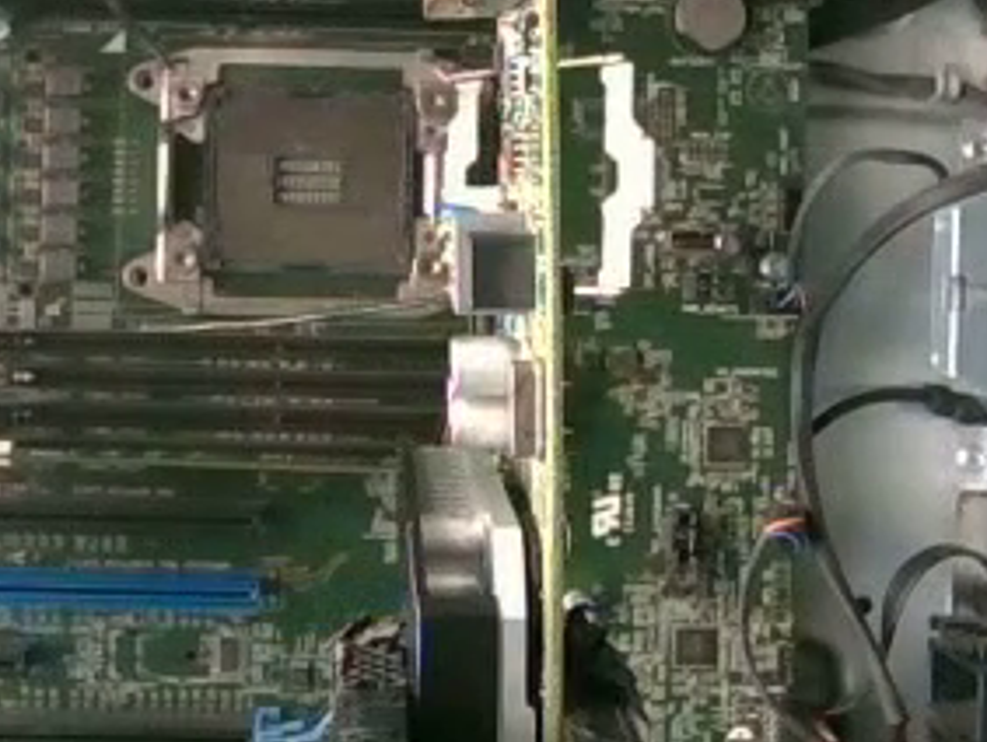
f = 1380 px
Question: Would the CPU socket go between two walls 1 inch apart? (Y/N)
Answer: N

